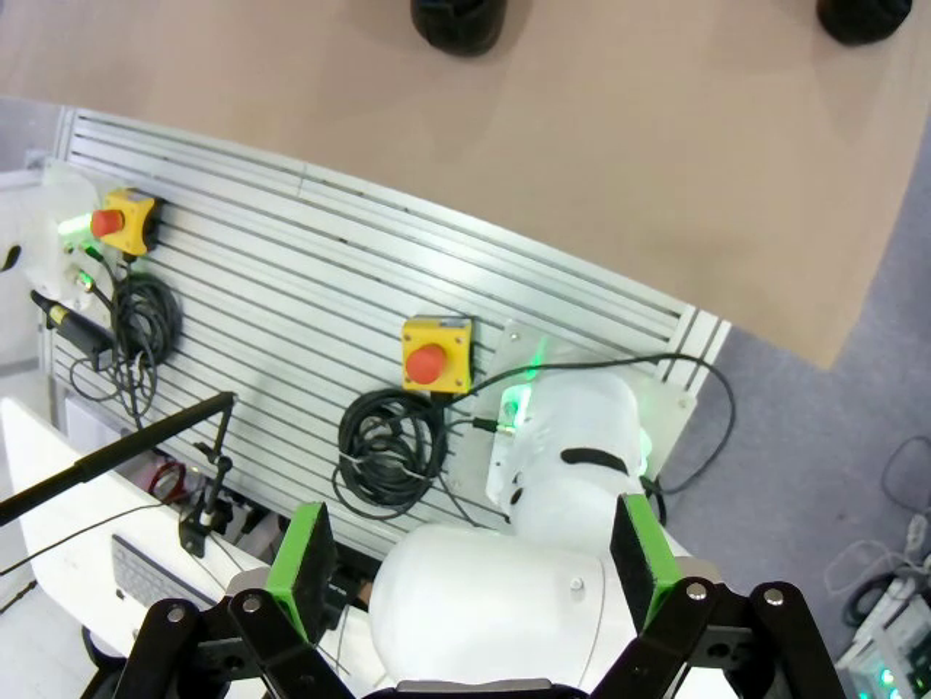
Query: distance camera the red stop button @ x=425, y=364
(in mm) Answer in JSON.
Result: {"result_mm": 535}
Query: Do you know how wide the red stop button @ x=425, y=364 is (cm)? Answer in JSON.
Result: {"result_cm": 3.8}
